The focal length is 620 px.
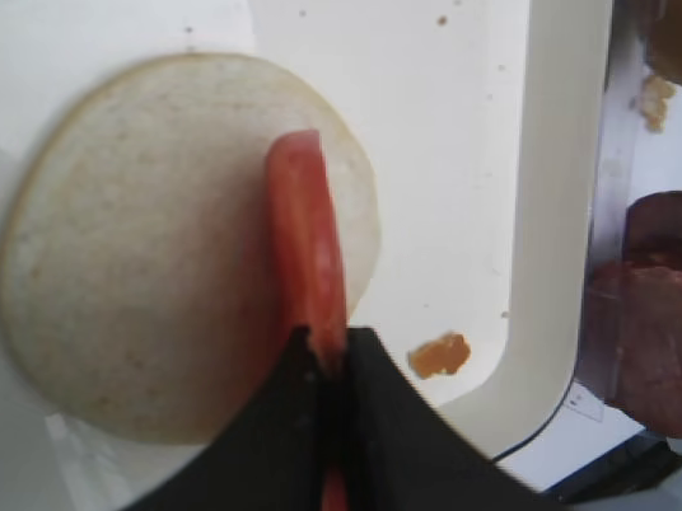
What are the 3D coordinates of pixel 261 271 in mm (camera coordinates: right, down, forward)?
(-20, 4, 154)

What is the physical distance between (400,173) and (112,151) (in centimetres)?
8.8

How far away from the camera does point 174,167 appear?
0.14 m

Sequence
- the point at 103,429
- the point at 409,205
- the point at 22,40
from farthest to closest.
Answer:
the point at 409,205 → the point at 103,429 → the point at 22,40

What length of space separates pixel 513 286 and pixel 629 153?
0.202 ft

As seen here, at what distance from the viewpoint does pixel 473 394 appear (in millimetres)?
236

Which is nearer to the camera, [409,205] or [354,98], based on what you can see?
[354,98]

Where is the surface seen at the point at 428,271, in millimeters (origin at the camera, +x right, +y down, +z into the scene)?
(29, 5, 206)

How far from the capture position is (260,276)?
0.15 meters

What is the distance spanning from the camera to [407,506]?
62mm

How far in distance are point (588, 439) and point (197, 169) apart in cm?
24.0

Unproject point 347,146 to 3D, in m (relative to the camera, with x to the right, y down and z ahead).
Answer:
(0.002, -0.028, 0.158)

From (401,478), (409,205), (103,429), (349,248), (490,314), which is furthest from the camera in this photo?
(490,314)

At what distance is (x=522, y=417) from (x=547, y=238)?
6.5 cm

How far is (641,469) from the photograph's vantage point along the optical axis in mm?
343

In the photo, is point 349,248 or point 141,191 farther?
point 349,248

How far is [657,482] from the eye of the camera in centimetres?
35.1

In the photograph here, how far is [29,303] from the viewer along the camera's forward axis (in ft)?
0.42

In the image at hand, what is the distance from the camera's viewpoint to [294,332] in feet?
0.38

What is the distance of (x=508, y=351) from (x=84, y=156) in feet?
0.56

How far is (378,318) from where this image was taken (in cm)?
19.9

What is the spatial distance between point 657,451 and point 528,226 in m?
0.20
